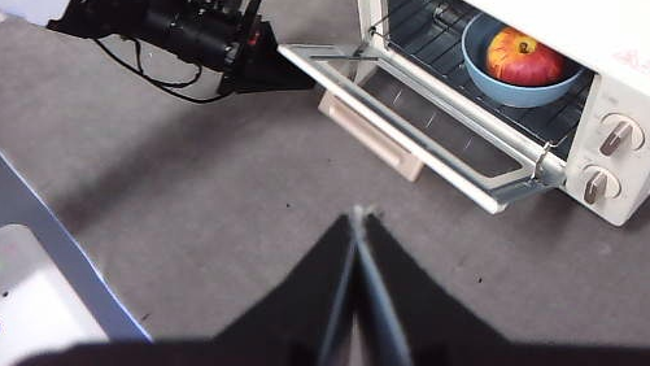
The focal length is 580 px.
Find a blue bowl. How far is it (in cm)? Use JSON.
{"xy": [483, 26], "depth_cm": 60.9}
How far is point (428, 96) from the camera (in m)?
0.693
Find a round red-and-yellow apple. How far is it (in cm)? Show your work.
Position in the image: (520, 59)
Edges: (489, 45), (559, 80)
Apparent span = sqrt((559 - 489)**2 + (80 - 45)**2) = 78 px
Real span ~ 7.6 cm
Depth = focal length * real span / apparent span = 580 * 7.6 / 78 = 56.5 cm
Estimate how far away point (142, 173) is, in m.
0.681
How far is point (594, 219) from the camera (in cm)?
60.8
